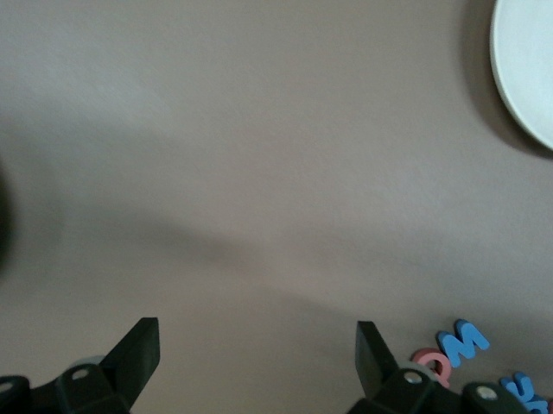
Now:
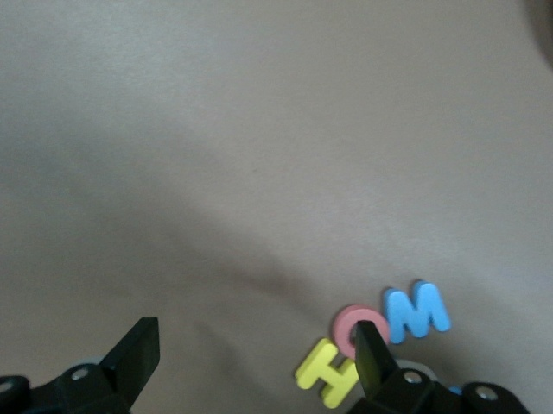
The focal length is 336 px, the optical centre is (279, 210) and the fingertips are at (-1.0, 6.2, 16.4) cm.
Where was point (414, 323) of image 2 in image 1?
[465, 351]
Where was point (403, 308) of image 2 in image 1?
[454, 343]
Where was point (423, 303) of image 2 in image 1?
[466, 336]
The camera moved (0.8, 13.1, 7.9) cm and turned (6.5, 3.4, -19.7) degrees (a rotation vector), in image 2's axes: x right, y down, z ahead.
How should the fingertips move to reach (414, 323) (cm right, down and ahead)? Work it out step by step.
Same point in image 1: (465, 351)
Lens distortion: small
Corrected for the turn = (465, 351) rotated by (-6.5, -3.4, 19.7) degrees = (385, 448)
Parallax in y = 448 − 323 = 125 px
Pixels from centre = 448 − 210 = 238 px
Depth = (focal length × move down − pixels from centre × move ahead) ÷ parallax = (336 × 13.1 − 238 × 7.9) ÷ 125 = (4401.6 − 1880.2) ÷ 125 = 2521.4 ÷ 125 = 20.2 cm
Right of the camera = (x − centre x) × depth ÷ focal length = (414 − 279) × 20.2 ÷ 336 = 8.1 cm
Down from the camera = (y − centre y) × depth ÷ focal length = (323 − 210) × 20.2 ÷ 336 = 6.8 cm
From the fingertips = (right, down, depth) − fingertips = (8.1, 6.8, 20.2) − (-1.0, 6.2, 16.4) = (9.1, 0.6, 3.8) cm
Between the fingers? no
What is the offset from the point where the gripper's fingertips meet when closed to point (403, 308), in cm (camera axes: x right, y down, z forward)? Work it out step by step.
Same point in image 1: (454, 343)
Lens distortion: small
Corrected for the turn = (454, 343) rotated by (-6.5, -3.4, 19.7) degrees = (377, 436)
Parallax in y = 436 − 308 = 128 px
Pixels from centre = 436 − 210 = 226 px
Depth = (focal length × move down − pixels from centre × move ahead) ÷ parallax = (336 × 13.1 − 226 × 7.9) ÷ 128 = (4401.6 − 1785.4) ÷ 128 = 2616.2 ÷ 128 = 20.4 cm
Right of the camera = (x − centre x) × depth ÷ focal length = (403 − 279) × 20.4 ÷ 336 = 7.5 cm
Down from the camera = (y − centre y) × depth ÷ focal length = (308 − 210) × 20.4 ÷ 336 = 5.9 cm
From the fingertips = (right, down, depth) − fingertips = (7.5, 5.9, 20.4) − (-1.0, 6.2, 16.4) = (8.5, -0.3, 4.0) cm
Between the fingers? no
